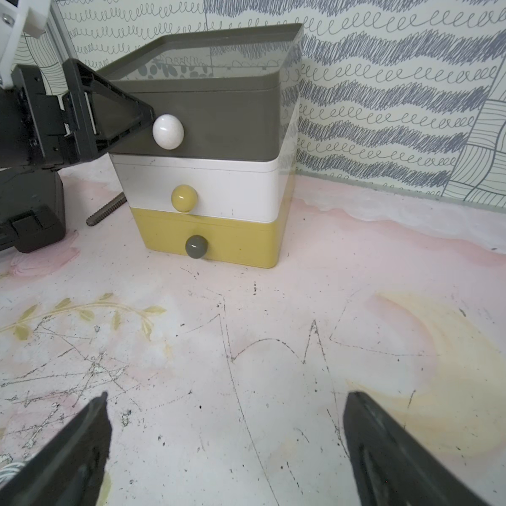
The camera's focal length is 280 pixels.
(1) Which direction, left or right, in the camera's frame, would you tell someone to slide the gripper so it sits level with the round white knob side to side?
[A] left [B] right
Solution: A
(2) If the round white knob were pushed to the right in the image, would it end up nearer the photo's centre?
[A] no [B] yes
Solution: B
